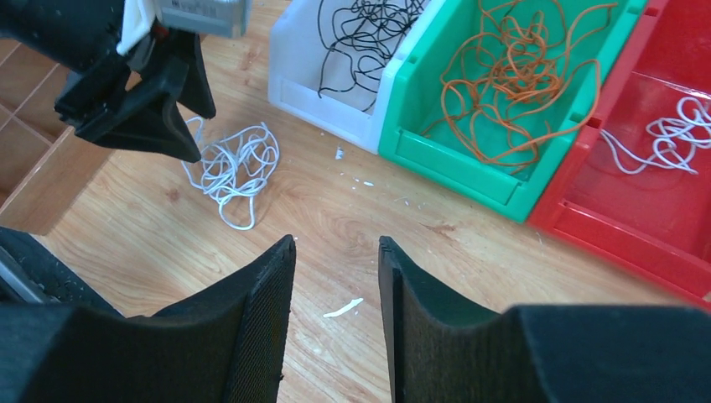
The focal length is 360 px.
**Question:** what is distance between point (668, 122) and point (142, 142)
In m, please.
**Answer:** roughly 0.396 meters

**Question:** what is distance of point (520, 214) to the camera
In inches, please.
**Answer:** Roughly 9.6 inches.

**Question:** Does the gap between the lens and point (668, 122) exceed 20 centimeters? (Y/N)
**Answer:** Y

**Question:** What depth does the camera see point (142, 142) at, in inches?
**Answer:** Depth: 10.2 inches.

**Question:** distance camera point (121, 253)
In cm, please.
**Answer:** Its depth is about 35.1 centimeters.

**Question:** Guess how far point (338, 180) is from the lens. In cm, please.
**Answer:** Roughly 32.5 centimeters.

